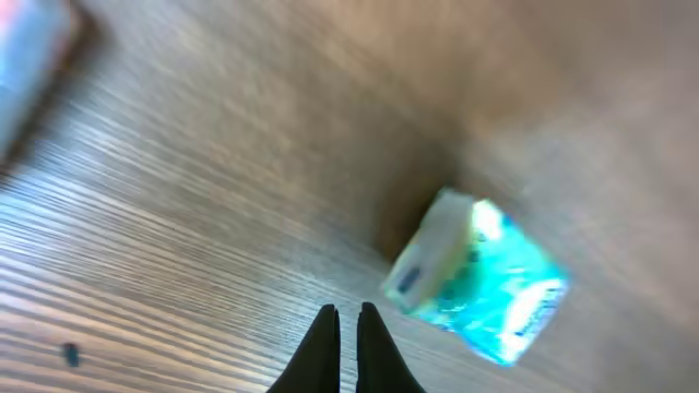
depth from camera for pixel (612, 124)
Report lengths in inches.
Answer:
6.4
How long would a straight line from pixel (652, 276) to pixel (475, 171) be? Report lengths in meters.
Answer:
0.166
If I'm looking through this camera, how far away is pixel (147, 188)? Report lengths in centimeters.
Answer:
12.2
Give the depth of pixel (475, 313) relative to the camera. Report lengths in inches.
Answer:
5.5
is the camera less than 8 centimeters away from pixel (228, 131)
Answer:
no
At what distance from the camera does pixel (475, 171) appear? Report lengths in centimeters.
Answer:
15.4
